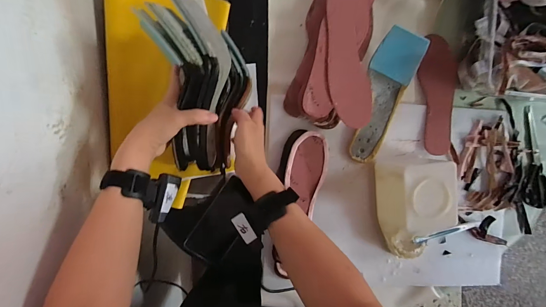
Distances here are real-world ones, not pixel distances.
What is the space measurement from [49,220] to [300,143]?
376 millimetres

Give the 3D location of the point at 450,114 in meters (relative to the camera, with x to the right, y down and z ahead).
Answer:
(0.353, -0.077, 0.584)

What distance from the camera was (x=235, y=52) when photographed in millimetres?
465

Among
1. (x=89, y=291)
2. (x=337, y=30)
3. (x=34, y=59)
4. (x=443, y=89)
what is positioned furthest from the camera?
(x=443, y=89)

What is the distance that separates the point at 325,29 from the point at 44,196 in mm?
473

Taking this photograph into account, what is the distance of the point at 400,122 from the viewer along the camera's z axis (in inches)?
22.82

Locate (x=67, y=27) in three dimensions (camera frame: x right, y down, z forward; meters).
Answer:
(-0.288, -0.176, 0.430)

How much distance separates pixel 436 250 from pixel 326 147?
0.333 metres

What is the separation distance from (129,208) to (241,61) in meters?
0.268

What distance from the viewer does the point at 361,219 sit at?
1.927ft

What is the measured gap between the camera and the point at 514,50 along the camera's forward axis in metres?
0.496

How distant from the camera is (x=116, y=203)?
352 millimetres

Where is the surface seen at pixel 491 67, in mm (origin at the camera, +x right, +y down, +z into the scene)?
(373, -146, 502)

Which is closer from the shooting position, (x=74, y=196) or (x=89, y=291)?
(x=89, y=291)

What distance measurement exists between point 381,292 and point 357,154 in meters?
0.290

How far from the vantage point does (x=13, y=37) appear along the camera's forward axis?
318 mm

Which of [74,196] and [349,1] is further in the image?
[349,1]

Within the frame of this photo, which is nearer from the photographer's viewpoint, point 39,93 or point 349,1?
point 39,93

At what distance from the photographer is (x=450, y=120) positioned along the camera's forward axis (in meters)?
0.585

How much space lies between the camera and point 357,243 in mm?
585

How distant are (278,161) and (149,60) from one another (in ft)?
0.927

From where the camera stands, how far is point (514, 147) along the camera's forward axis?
606 millimetres

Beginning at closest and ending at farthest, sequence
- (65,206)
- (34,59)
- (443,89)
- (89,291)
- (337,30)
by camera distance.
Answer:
(89,291) < (34,59) < (65,206) < (337,30) < (443,89)
